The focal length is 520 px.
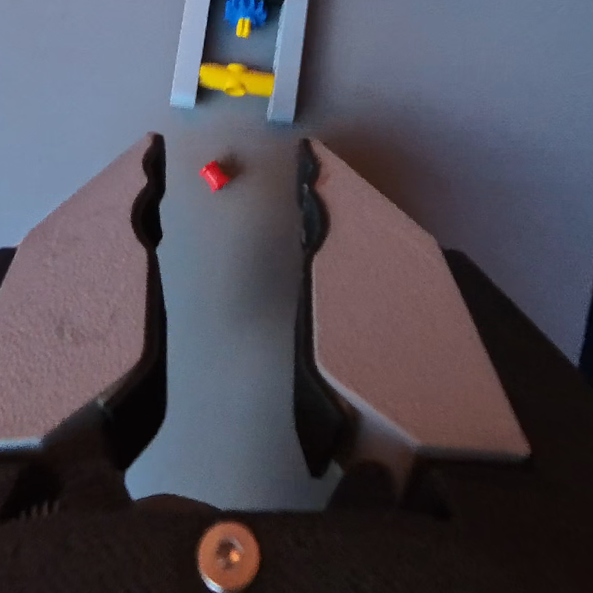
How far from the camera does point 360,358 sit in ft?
0.258

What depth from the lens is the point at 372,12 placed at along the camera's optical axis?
0.569 feet

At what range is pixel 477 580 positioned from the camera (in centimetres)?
5.7

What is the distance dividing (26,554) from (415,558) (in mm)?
37

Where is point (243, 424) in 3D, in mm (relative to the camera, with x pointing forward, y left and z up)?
(170, 18, -36)

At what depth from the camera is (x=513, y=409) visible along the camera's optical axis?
7.5 cm

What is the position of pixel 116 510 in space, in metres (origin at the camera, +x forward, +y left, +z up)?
(0.061, 0.020, -0.022)

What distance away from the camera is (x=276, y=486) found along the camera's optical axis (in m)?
0.173

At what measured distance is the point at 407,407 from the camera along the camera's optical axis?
7.4 centimetres

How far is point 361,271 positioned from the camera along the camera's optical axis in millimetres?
91

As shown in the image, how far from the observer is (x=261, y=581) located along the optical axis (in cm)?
5.5

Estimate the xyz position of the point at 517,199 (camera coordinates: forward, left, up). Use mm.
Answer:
(186, -74, 36)

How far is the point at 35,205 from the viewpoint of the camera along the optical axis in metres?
0.154
